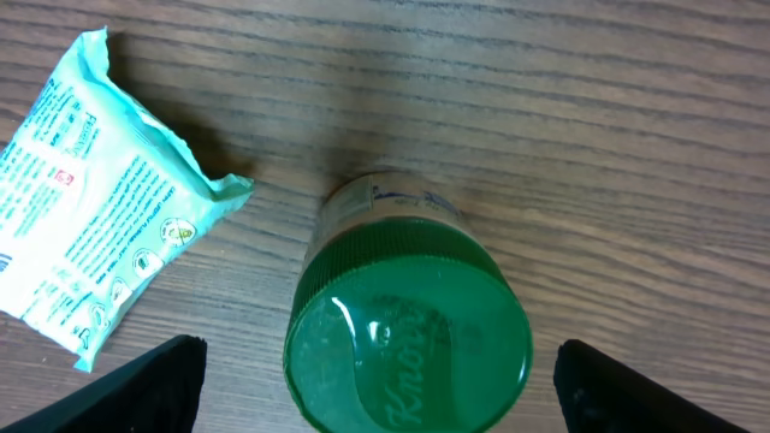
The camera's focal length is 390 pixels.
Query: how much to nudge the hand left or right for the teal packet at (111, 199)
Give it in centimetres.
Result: Close to 9.9 centimetres to the left.
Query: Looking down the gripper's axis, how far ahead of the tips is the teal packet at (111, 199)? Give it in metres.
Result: About 0.059 metres along the axis.
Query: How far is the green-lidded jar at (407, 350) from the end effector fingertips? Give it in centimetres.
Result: Around 0.7 centimetres, I'd say.
